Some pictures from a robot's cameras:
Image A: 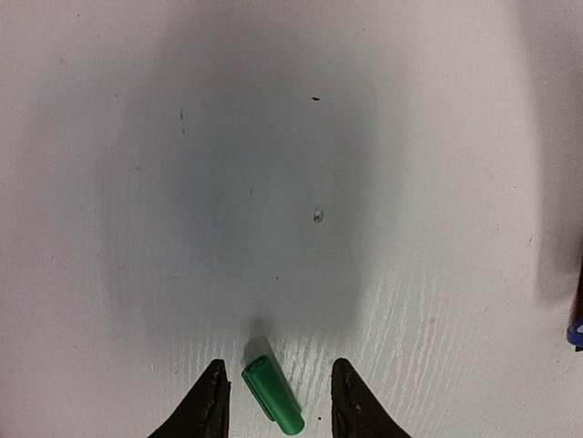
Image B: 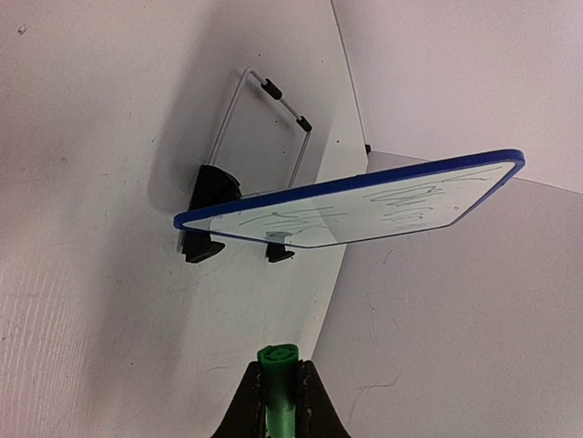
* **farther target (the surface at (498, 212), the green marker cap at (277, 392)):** the surface at (498, 212)
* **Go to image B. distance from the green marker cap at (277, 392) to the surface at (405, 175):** 0.106 m
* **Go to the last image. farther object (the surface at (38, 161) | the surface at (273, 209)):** the surface at (273, 209)
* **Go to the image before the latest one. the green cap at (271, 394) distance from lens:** 0.112 m
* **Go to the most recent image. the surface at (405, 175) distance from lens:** 0.136 m
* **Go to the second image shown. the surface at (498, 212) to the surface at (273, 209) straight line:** 0.826 m
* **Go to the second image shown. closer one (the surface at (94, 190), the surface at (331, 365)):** the surface at (94, 190)
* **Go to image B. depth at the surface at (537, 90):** 0.447 m
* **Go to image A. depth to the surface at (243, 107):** 0.107 m
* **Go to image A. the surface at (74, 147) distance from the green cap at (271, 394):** 0.129 m
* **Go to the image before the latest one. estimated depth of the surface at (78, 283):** 0.111 m
